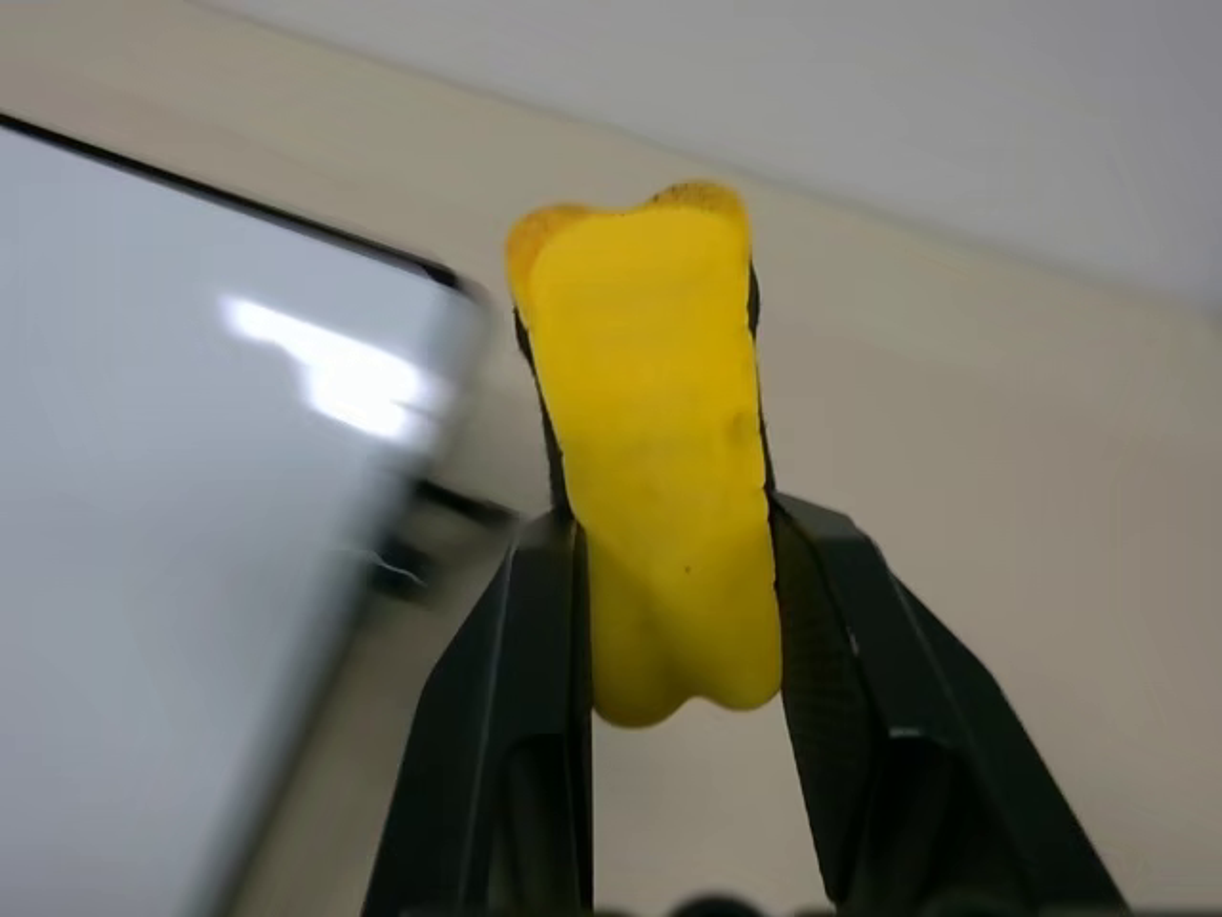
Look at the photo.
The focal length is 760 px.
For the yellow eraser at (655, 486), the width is 2.5 cm.
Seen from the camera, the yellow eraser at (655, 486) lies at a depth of 9.0 cm.
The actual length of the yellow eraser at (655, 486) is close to 6.0 cm.
